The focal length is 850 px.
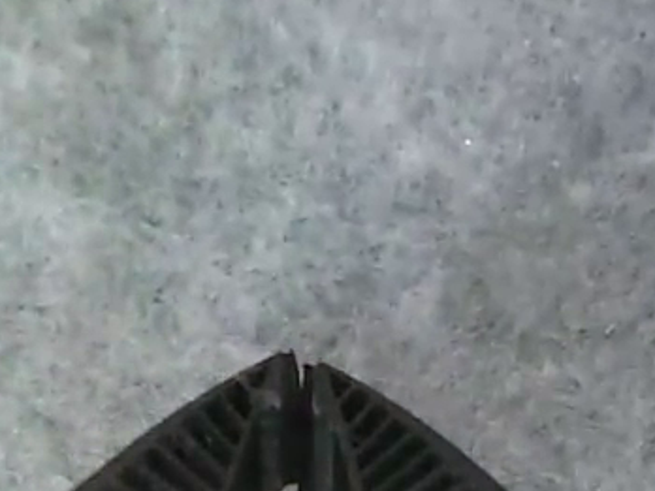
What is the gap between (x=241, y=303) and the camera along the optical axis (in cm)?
13.3

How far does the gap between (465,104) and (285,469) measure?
0.062m

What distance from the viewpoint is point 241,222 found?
0.131m

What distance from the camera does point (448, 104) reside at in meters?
0.133

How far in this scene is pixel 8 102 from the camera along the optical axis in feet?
0.406

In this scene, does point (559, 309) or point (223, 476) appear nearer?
point (223, 476)

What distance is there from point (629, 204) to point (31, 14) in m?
0.096

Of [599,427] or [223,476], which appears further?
[599,427]

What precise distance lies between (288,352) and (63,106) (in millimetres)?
50

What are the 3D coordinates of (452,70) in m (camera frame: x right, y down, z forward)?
(0.020, -0.027, 0.132)

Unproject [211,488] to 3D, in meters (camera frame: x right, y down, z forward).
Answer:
(-0.014, 0.029, 0.103)

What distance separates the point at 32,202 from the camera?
12.6 centimetres

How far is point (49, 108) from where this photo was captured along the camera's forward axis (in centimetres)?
12.5

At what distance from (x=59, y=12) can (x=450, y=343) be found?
0.255ft

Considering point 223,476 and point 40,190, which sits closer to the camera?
point 223,476

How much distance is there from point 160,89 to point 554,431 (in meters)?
0.085

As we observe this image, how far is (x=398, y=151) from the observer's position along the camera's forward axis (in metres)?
0.133

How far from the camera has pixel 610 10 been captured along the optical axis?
0.133 metres

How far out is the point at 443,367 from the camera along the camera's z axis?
0.139m

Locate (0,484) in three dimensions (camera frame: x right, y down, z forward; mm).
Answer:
(-50, 37, 133)
